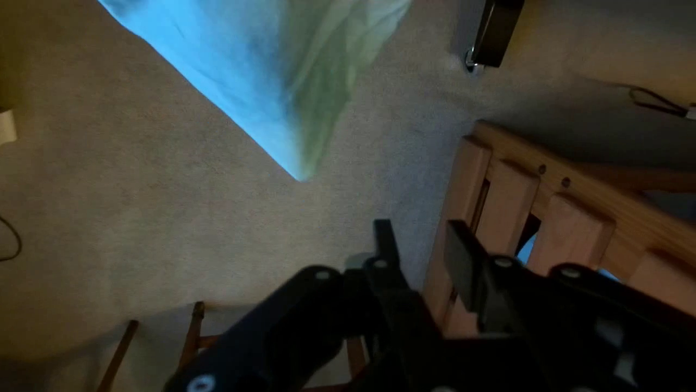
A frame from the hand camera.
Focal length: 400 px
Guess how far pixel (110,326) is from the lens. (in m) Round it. 1.17 m
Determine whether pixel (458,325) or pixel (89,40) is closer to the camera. Pixel (89,40)
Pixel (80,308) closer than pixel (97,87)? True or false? False
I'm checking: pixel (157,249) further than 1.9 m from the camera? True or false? False
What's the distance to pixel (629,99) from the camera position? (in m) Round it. 1.18 m
